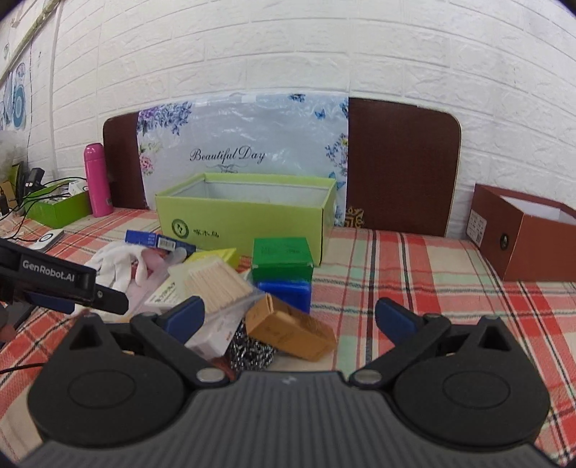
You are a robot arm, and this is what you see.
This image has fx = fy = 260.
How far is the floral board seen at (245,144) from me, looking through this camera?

50.1 centimetres

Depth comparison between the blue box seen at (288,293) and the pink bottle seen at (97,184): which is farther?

The pink bottle

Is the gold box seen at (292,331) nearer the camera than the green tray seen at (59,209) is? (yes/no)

Yes

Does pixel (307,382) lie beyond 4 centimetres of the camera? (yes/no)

Yes

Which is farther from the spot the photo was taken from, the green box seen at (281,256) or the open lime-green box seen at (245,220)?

The open lime-green box

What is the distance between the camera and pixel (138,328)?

7.3 centimetres

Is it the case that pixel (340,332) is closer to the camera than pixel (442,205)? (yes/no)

Yes

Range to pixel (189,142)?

52.6 centimetres

